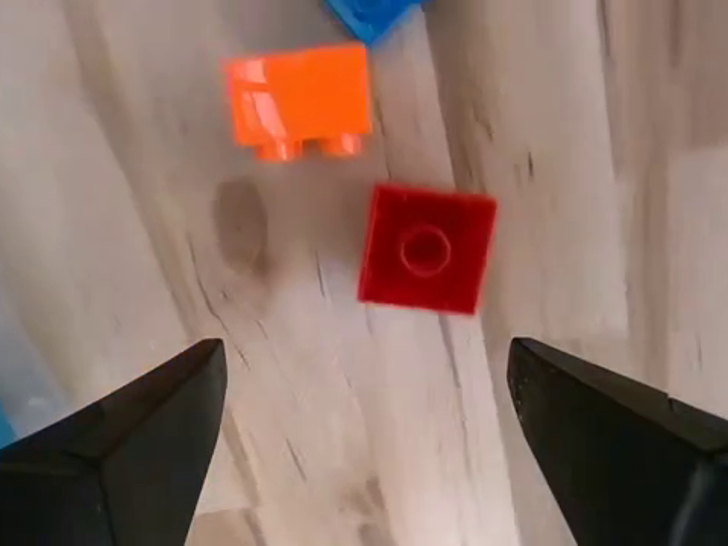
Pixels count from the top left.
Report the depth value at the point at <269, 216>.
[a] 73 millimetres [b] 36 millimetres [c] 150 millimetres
[c]

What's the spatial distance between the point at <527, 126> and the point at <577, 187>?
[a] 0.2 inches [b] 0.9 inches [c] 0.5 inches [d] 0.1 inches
[b]

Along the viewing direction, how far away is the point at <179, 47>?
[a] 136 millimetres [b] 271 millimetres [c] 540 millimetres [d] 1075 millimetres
[a]

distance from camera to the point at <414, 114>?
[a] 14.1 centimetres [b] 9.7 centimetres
[a]

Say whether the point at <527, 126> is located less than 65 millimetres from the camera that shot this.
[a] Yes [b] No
[b]

